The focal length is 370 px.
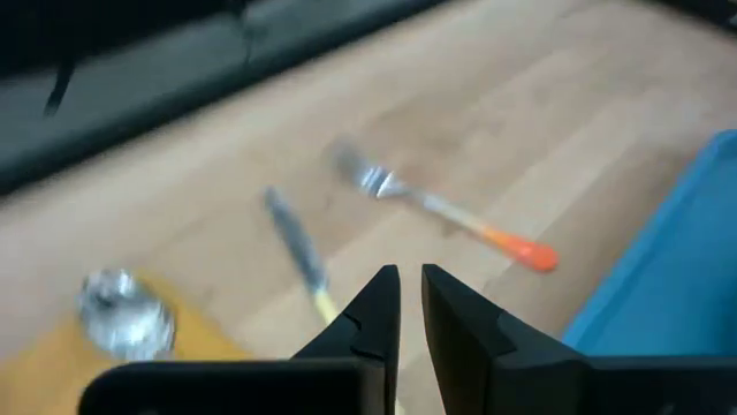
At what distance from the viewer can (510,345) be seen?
0.06 metres

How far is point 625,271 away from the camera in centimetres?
26.9

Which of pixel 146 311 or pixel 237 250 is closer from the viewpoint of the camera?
pixel 146 311

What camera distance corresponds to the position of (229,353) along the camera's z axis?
0.24m

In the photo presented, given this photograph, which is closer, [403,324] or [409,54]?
[403,324]

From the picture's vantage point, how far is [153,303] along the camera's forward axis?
0.811 ft

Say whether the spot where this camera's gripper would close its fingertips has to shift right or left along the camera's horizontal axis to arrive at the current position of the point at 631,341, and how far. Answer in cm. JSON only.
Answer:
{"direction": "right", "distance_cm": 17.5}

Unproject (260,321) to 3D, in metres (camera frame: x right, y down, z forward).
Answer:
(-0.076, 0.075, 0.254)

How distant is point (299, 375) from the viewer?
0.04 metres

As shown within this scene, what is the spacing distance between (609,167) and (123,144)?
45.7 centimetres

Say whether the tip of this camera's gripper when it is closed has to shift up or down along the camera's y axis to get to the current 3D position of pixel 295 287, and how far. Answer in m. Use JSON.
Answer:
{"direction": "down", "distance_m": 0.036}

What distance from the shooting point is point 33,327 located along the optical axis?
24.0cm

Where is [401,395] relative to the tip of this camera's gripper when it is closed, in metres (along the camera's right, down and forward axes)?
(0.008, 0.097, 0.124)

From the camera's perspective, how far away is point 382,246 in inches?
11.56

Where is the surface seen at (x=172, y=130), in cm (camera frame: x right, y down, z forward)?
(-18.7, -7.6, 34.7)

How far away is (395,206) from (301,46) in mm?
232

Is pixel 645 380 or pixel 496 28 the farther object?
pixel 496 28

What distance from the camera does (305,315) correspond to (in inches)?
10.14

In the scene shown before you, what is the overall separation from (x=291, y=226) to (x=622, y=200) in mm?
296

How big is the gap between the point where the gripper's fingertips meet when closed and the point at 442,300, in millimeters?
28

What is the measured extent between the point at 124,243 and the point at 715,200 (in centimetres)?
51.3

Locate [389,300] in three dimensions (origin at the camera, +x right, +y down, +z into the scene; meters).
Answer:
(0.004, 0.019, 0.081)

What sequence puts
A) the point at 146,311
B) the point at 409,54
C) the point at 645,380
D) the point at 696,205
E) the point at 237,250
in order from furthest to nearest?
the point at 409,54
the point at 696,205
the point at 237,250
the point at 146,311
the point at 645,380

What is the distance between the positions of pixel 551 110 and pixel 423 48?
0.17 meters

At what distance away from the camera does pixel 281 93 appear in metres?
0.39

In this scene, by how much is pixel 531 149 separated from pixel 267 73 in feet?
0.94

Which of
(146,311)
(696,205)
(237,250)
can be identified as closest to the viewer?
(146,311)
